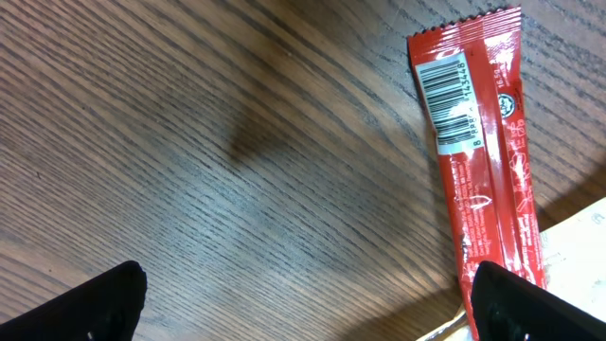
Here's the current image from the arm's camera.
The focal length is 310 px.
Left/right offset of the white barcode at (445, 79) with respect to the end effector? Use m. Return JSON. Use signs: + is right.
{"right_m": 0.049}
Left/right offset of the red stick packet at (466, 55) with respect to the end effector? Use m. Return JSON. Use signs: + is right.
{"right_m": 0.054}
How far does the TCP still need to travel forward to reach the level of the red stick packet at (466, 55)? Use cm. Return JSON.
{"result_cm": 3.6}
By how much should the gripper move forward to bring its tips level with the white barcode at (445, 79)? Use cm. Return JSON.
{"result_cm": 3.6}
